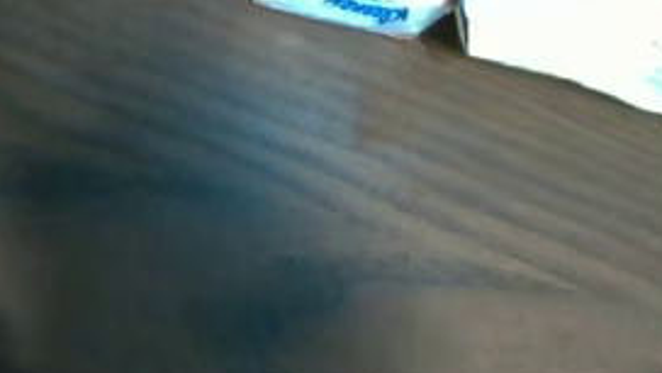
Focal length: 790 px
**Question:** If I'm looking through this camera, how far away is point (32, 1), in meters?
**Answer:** 0.195 meters

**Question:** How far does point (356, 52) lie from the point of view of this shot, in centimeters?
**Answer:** 23.1 centimeters

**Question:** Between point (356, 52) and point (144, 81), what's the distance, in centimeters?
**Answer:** 6.4 centimeters

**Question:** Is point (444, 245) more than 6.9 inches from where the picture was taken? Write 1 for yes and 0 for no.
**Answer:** 1

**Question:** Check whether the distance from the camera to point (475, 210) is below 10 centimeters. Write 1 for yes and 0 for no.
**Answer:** 0

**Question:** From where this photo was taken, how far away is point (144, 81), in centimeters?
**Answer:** 20.1 centimeters

